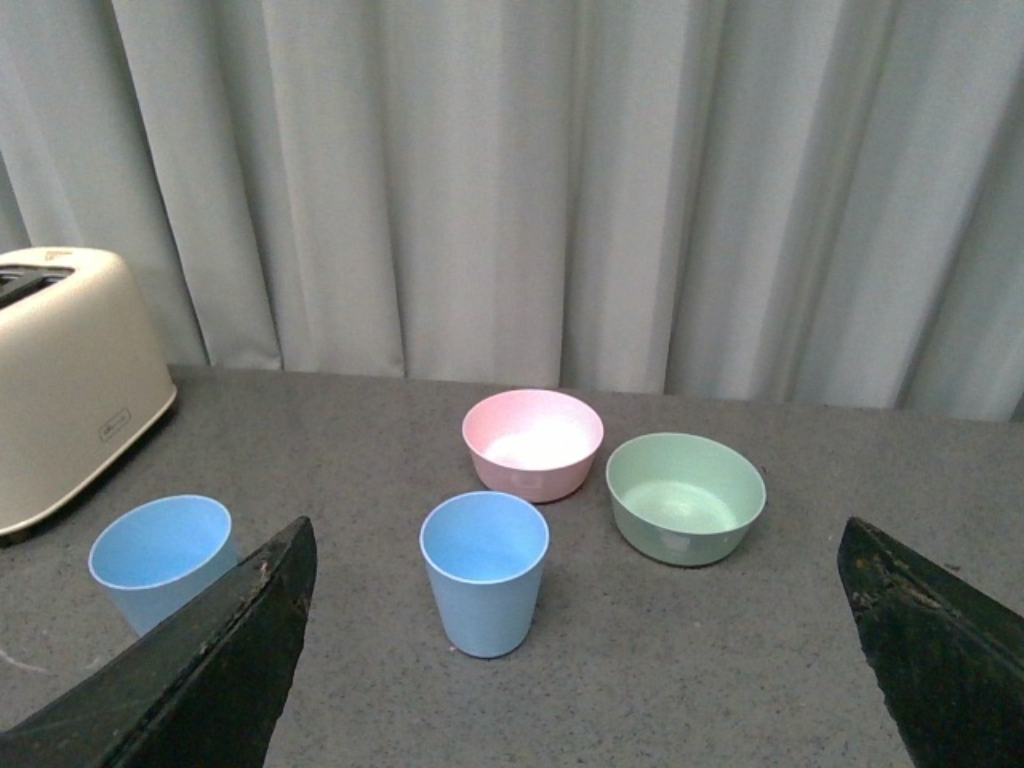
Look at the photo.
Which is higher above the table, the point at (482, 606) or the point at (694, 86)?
point at (694, 86)
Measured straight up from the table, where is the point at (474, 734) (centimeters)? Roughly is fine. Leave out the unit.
0
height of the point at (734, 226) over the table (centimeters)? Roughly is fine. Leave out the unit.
17
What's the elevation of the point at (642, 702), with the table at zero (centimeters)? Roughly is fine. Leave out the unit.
0
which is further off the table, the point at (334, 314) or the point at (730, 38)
point at (730, 38)
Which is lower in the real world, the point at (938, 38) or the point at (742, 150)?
point at (742, 150)
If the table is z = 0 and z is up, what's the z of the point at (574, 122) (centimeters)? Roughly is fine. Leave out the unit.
27
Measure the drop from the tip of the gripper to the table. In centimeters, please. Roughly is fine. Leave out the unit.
28
